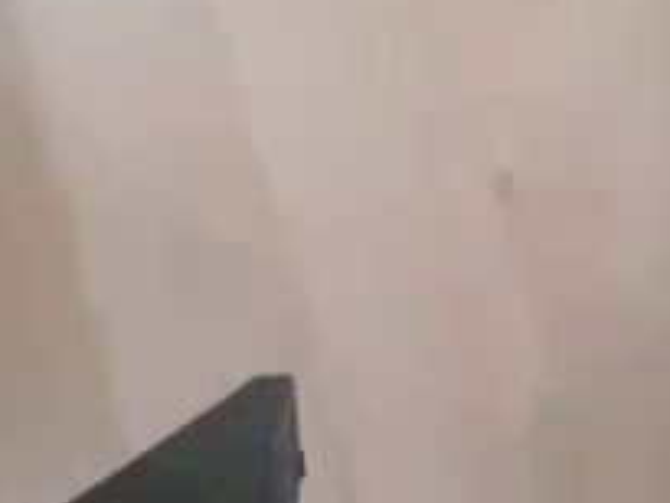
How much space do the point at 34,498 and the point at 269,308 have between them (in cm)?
7.1

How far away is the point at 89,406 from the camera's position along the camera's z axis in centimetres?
24.6

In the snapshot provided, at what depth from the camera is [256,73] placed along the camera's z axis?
23.4cm

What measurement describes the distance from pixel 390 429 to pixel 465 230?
0.145 ft

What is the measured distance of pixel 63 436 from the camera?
0.812 feet

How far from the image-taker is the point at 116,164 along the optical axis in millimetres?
245

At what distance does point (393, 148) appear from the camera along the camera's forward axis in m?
0.22

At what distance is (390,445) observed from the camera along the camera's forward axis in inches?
8.74

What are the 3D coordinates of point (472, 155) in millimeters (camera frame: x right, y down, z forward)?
(29, -20, 220)

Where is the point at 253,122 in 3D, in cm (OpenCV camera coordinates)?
(-1.7, -2.8, 23.4)

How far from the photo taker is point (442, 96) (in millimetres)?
223

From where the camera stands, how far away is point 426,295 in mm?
221

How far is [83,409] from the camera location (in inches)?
9.69

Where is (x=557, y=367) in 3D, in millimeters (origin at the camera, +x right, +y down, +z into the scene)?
(45, 23, 212)
